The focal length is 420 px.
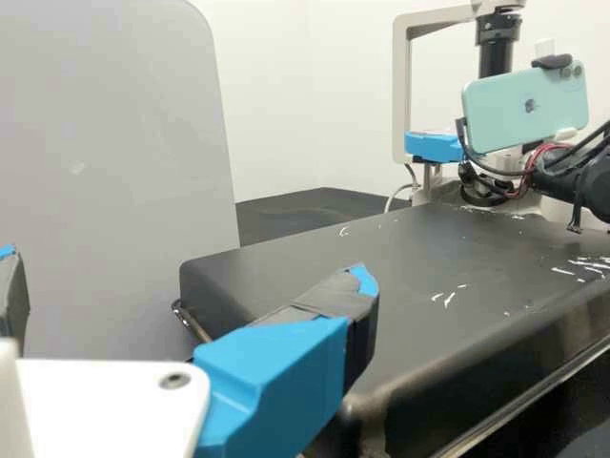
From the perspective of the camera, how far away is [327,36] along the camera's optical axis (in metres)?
1.229

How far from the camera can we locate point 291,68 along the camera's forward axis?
1.259m

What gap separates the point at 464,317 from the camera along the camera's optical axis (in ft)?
0.781

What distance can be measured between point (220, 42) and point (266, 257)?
93.4 cm

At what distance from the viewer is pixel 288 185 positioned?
131.9 cm

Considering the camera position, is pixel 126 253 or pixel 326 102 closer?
pixel 126 253

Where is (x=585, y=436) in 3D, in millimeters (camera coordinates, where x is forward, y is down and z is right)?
(253, 121, 166)

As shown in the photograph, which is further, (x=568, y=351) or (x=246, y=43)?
(x=246, y=43)

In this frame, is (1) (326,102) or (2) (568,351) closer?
(2) (568,351)

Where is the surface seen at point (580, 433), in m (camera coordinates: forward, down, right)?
(0.255, 0.120, 0.164)

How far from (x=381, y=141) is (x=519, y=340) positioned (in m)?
0.990

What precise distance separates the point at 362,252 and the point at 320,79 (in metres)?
1.039

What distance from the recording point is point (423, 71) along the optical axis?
1.037m

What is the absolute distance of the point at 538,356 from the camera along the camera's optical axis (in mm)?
230

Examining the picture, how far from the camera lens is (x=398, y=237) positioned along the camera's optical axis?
39.0cm

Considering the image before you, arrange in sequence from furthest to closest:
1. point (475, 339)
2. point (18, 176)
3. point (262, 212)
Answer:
point (262, 212) → point (18, 176) → point (475, 339)

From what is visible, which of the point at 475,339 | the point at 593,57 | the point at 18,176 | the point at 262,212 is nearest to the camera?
the point at 475,339

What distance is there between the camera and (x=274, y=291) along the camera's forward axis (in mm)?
292

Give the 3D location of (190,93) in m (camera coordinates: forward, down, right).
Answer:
(0.382, -0.121, -0.100)

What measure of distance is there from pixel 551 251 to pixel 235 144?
97.7 centimetres

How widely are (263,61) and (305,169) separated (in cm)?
33.7

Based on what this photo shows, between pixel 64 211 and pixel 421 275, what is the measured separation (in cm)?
27.4

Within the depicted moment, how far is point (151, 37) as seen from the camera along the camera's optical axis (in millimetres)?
355
